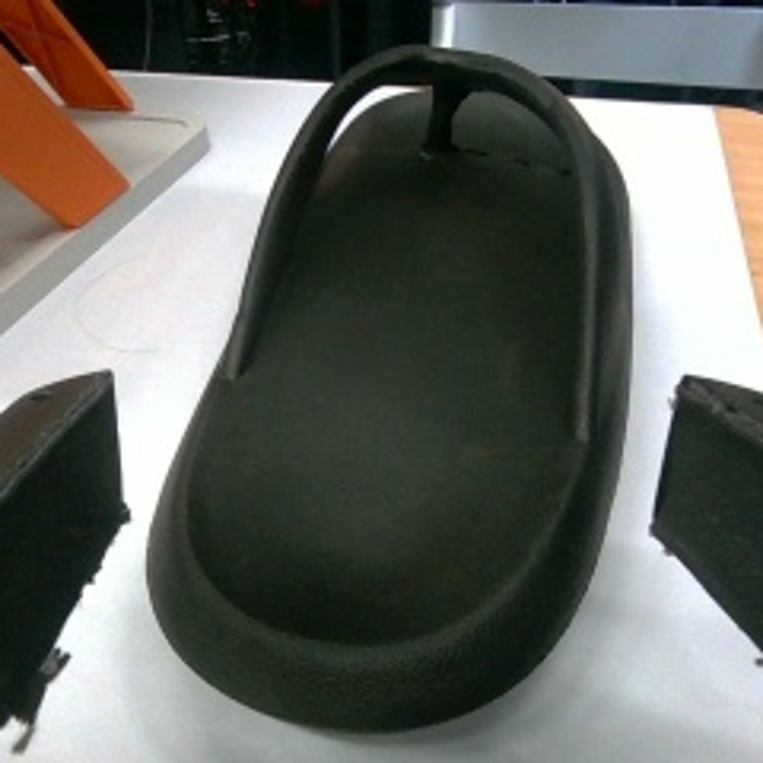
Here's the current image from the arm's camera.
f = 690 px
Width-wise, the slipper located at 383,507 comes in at 9 centimetres.
